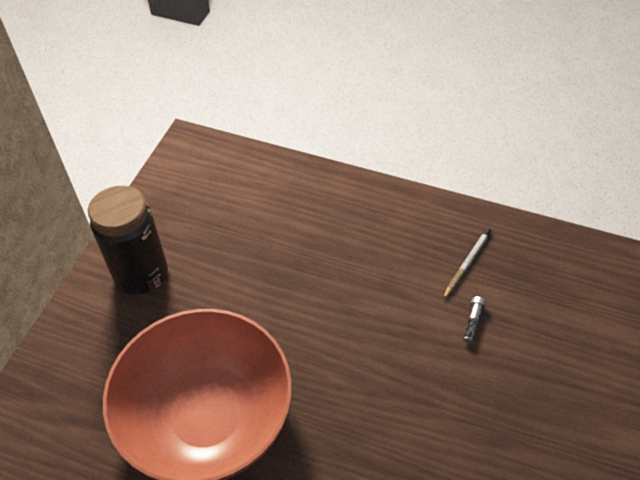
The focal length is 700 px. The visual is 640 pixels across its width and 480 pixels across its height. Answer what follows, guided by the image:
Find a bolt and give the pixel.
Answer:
[474, 318]

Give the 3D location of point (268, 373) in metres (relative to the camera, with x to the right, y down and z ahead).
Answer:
(-0.051, 0.132, 0.693)

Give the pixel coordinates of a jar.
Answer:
(128,239)

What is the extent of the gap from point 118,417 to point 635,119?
1687 mm

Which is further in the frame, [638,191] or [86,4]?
[86,4]

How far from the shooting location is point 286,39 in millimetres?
2092

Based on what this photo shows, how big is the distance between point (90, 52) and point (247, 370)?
1625 millimetres

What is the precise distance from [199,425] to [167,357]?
0.250 feet

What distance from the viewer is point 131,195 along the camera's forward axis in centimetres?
70.2

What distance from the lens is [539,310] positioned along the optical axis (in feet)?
2.509

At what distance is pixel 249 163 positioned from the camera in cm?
89.4

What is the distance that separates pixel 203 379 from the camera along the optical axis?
711mm

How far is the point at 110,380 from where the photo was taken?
65.2 centimetres

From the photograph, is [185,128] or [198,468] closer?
[198,468]

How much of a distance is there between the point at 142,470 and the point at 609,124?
1.658m

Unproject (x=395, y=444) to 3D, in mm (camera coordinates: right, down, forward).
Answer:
(73, 197, 676)

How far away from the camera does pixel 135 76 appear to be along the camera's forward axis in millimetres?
1992

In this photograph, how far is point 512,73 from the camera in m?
2.001

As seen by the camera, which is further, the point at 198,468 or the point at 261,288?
the point at 261,288
